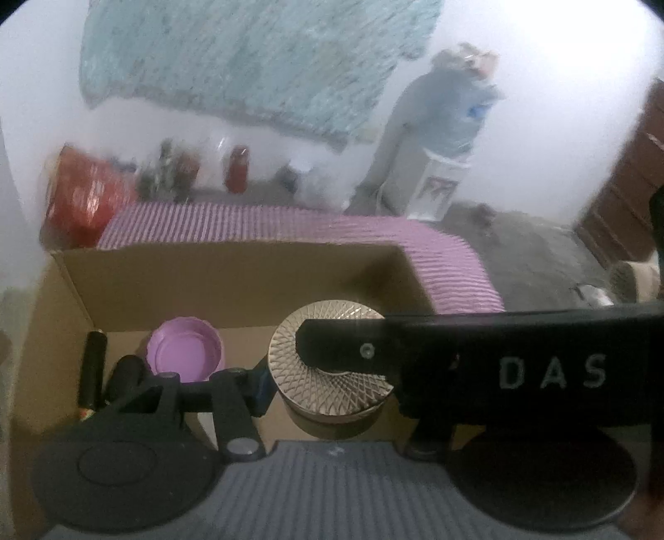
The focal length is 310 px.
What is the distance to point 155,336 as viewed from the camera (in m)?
0.243

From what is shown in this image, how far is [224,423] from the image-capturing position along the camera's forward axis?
6.9cm

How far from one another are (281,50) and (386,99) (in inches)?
20.09

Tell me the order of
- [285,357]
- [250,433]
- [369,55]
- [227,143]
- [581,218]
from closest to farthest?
[250,433], [285,357], [369,55], [227,143], [581,218]

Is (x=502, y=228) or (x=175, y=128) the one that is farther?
(x=502, y=228)

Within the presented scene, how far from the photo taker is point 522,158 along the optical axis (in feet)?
5.102

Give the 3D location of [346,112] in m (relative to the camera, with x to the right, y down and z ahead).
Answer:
(0.050, -0.749, 1.195)

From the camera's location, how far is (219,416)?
0.073 meters

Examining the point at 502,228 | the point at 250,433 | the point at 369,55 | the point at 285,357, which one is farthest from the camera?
the point at 502,228

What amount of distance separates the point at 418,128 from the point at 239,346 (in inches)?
52.57

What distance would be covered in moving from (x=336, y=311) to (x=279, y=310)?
0.591ft

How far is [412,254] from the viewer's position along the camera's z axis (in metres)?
0.460

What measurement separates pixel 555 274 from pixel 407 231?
1698 mm

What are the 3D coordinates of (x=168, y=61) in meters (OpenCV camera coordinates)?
(-0.635, -0.855, 0.820)

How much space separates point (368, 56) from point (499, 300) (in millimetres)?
1130

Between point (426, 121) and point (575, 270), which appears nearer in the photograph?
point (426, 121)

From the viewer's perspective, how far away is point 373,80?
110.3cm

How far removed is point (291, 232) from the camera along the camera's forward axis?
43.6 cm

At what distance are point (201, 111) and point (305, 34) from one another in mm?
518

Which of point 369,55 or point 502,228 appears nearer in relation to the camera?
point 369,55

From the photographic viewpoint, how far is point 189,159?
1120 millimetres

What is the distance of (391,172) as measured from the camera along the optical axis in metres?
1.441

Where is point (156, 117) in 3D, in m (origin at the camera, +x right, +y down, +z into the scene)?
(-0.735, -0.689, 0.979)
